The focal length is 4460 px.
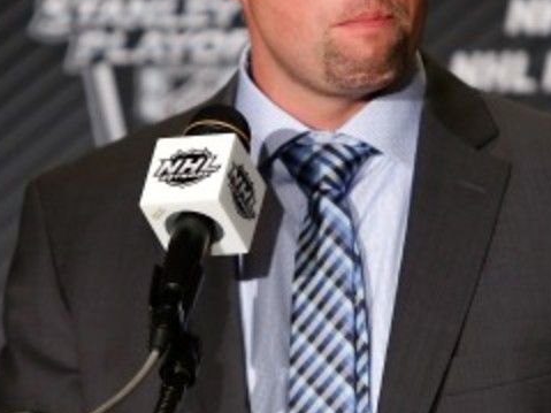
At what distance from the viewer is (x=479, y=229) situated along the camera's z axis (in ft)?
19.5

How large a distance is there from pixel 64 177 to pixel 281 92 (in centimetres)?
44

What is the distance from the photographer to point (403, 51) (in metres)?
5.87

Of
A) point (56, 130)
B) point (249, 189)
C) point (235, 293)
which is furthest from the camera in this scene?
point (56, 130)

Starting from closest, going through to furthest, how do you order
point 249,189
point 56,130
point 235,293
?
point 249,189 < point 235,293 < point 56,130

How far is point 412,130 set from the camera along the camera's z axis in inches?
243

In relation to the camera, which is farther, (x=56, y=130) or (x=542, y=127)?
(x=56, y=130)

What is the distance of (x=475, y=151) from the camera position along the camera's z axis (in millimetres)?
6114

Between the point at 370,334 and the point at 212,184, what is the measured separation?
1.12 metres

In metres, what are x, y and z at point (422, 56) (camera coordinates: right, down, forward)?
(0.21, -0.21, 6.34)

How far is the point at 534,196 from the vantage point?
19.9 ft

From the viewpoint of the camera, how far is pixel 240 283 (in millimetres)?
5995

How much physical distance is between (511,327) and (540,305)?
5 centimetres

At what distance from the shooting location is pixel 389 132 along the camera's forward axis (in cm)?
613

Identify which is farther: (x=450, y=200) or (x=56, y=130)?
(x=56, y=130)

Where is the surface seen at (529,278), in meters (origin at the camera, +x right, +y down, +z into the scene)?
(0.34, 0.10, 5.90)

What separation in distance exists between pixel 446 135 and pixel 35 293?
0.64 meters

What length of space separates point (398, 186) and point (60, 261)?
1.69 feet

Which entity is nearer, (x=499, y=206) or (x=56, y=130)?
(x=499, y=206)

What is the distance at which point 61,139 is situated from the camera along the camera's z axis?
8254mm

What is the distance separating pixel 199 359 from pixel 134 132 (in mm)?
1247

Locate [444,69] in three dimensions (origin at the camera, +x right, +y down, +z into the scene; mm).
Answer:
(241, -195, 6351)

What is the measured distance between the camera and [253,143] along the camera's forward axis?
6.16 meters
